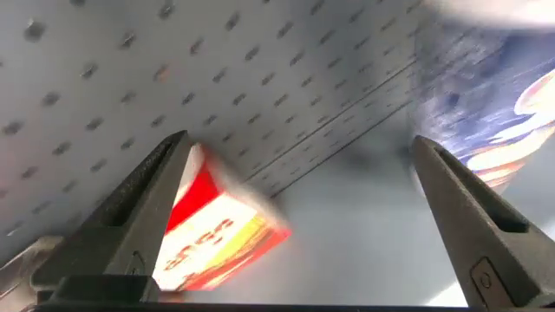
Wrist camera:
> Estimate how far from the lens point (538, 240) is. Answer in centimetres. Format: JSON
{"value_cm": 7.2}
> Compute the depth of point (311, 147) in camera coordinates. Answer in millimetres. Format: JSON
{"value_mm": 278}
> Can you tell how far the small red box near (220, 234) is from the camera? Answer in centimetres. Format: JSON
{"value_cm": 20.7}
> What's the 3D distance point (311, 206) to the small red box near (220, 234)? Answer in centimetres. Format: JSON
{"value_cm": 11.4}
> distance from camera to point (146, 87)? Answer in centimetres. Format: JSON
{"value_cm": 16.0}
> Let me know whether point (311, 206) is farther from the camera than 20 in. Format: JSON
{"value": false}
